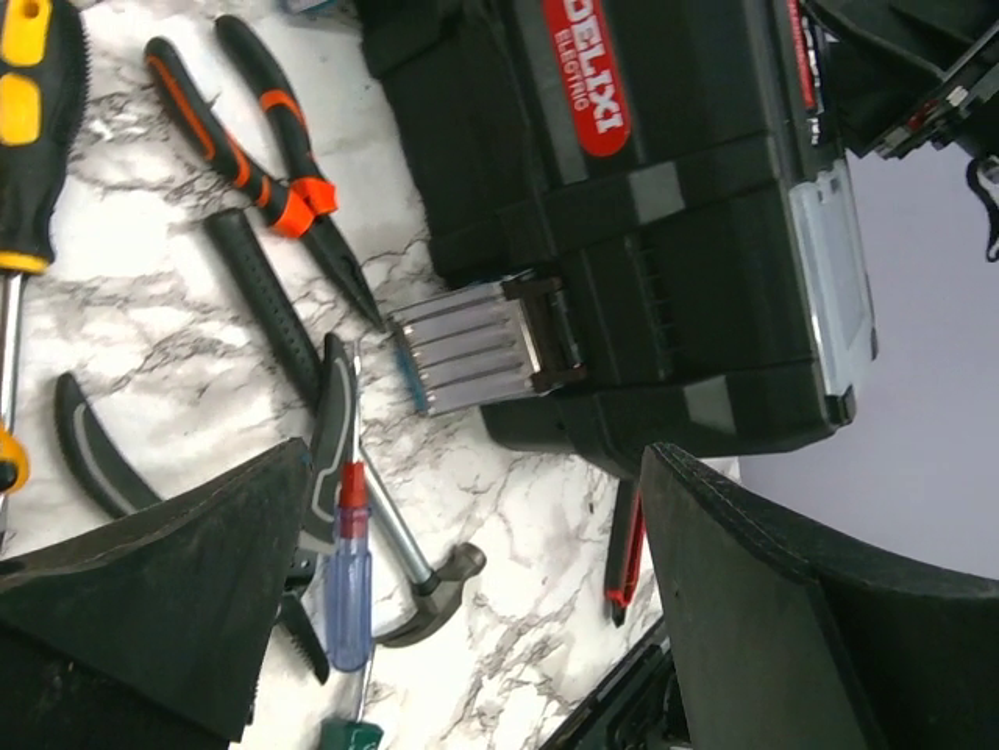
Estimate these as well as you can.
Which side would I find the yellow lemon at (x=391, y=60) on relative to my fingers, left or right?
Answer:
This photo doesn't show any yellow lemon.
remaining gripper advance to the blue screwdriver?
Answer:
Something like 3.5 cm.
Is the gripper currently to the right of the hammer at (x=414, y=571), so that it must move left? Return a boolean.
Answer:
true
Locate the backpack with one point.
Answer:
The camera can't see the backpack from here.
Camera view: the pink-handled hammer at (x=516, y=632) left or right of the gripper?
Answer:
I don't see the pink-handled hammer anywhere in the frame.
